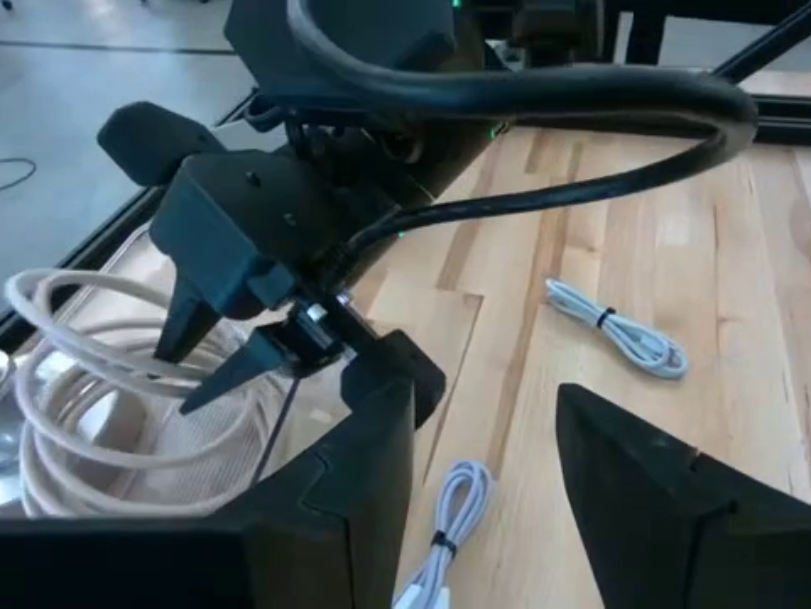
> what's the side-to-side gap from the fingers to the coil seen at 78,389
243 millimetres to the left.
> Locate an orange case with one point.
Orange case not found.
